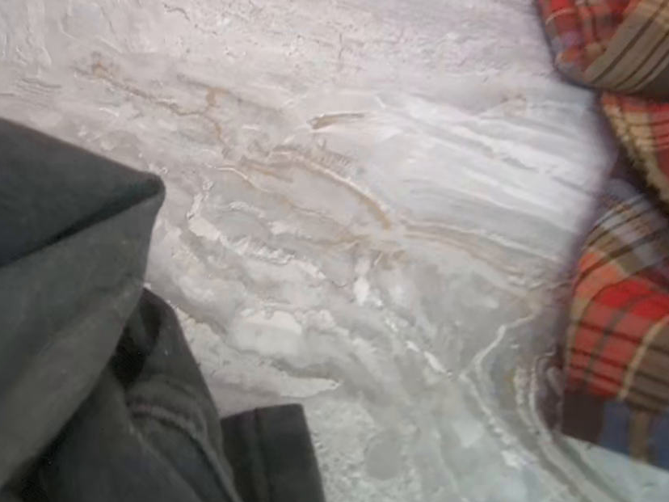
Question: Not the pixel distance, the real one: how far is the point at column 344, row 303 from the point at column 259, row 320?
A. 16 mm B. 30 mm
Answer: B

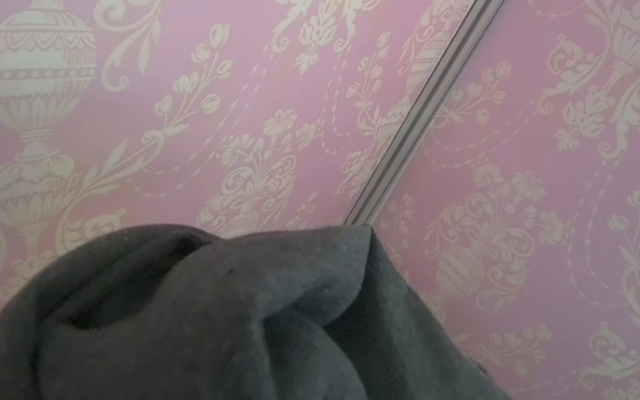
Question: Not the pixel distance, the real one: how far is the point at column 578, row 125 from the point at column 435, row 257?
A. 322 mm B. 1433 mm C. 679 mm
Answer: A

